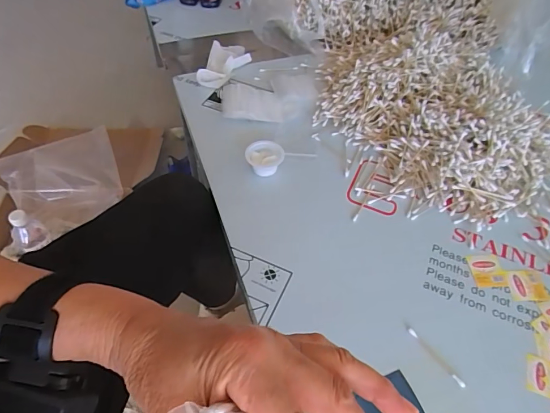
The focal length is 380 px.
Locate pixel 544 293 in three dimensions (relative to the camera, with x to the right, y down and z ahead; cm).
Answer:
(32.0, 10.3, 45.6)

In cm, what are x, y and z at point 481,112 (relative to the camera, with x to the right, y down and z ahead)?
(29.2, -13.3, 54.1)

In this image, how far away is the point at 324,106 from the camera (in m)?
0.625

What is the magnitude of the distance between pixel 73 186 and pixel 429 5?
0.919m

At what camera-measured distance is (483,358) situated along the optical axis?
40.8cm

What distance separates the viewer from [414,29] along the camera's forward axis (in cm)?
73.6

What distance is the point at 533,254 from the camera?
1.604 feet

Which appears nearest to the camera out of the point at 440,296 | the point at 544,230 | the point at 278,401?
the point at 278,401

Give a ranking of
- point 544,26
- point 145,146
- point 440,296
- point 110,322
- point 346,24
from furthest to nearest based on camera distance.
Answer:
1. point 145,146
2. point 346,24
3. point 544,26
4. point 440,296
5. point 110,322

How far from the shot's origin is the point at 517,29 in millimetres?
664

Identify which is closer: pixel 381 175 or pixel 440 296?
pixel 440 296

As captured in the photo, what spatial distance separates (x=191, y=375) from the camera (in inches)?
7.31

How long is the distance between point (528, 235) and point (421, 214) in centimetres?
13.9

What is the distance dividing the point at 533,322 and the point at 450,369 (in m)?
0.121

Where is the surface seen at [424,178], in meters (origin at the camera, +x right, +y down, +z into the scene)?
(0.213, -0.039, 0.545)

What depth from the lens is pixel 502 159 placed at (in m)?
0.531

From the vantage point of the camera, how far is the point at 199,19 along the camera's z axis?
2.803 ft

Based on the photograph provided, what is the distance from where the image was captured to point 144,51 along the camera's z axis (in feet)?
5.475

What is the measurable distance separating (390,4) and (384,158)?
349mm

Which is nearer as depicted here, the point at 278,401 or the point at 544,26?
the point at 278,401

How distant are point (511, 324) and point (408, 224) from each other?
0.161 metres

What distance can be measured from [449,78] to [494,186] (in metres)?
0.200
